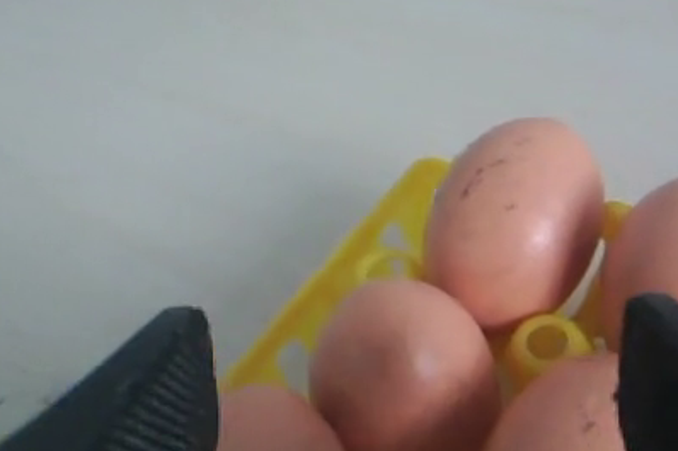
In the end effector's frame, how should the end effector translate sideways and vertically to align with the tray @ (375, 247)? 9 millimetres to the left and 44 millimetres down
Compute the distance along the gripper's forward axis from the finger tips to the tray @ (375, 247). Roughly 115 millimetres
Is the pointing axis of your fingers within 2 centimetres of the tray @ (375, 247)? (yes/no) No
